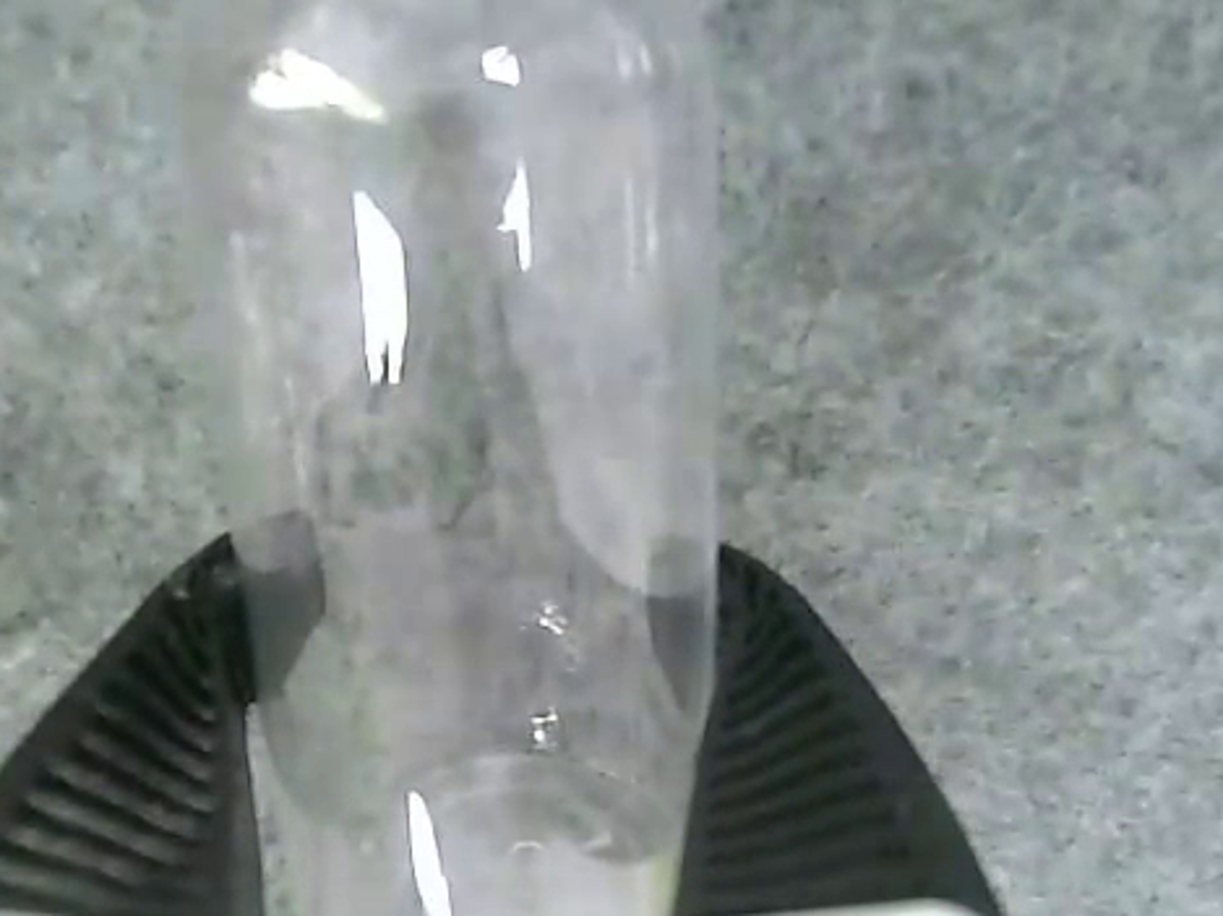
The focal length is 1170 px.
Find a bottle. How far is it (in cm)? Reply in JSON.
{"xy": [449, 108], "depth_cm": 10.1}
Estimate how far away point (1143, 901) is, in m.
0.152
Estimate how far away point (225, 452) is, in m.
0.122
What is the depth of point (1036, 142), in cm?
11.6
